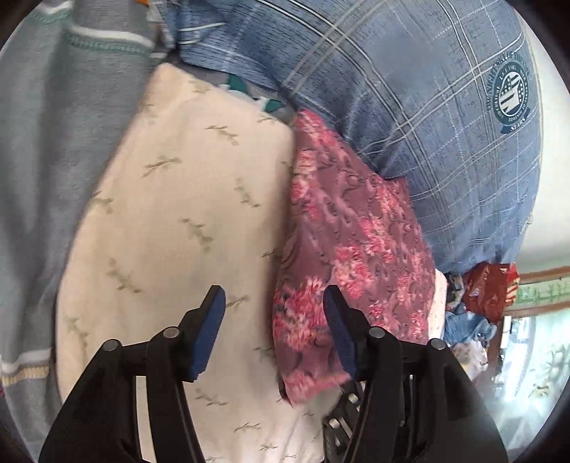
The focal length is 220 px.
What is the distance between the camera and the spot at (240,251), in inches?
About 5.8in.
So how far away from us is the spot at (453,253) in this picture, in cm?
About 48.8cm.
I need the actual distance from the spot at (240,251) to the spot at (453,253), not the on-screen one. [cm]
About 63.8cm.
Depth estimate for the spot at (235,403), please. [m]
About 0.121m.
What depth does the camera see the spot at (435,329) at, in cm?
About 45.4cm.
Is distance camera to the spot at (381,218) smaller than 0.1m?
No.
